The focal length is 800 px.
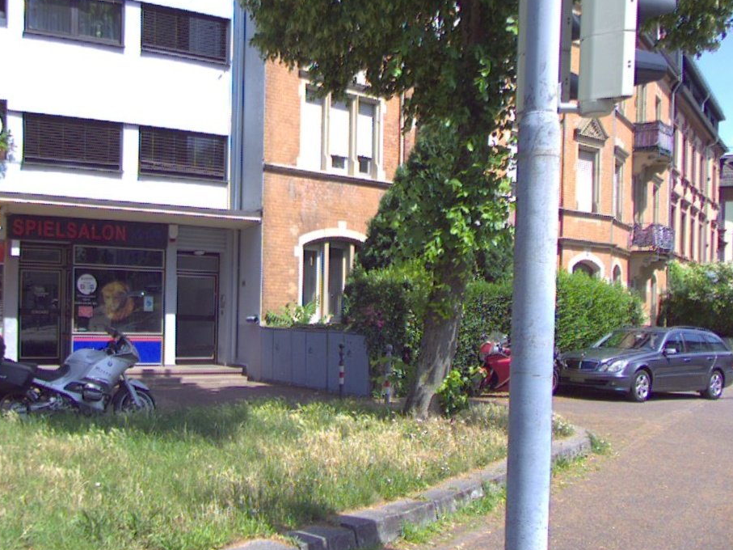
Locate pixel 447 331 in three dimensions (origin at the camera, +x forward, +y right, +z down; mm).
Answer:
(15516, 1465, 1022)

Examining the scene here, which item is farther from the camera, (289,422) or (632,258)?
(632,258)

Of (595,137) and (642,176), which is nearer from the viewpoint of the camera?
(595,137)

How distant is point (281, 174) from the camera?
18.1 meters

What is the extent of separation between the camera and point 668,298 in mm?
34493

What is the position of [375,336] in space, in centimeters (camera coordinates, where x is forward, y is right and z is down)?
(1443, 12, 104)

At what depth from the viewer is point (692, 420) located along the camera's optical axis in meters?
12.8

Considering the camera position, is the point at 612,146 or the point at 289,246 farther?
the point at 612,146

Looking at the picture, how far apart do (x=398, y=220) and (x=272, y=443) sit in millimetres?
3436

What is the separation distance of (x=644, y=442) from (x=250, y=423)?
202 inches

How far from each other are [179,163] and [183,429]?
11302mm

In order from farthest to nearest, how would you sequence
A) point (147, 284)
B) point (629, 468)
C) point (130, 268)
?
point (147, 284), point (130, 268), point (629, 468)

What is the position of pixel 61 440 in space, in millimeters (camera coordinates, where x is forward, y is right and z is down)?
(6376, -2557, 1328)

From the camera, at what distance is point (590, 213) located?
84.9 ft

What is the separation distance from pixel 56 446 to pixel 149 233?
11.6 m

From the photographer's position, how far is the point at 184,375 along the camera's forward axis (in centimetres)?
1675

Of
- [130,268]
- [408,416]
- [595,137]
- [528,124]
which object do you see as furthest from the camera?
[595,137]

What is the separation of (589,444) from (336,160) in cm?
1200

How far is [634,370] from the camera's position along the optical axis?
16.3 metres

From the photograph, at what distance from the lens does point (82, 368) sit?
9441 mm

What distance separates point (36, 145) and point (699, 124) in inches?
1337

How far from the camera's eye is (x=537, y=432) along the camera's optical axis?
914 centimetres

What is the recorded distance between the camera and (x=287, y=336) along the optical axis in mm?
16703
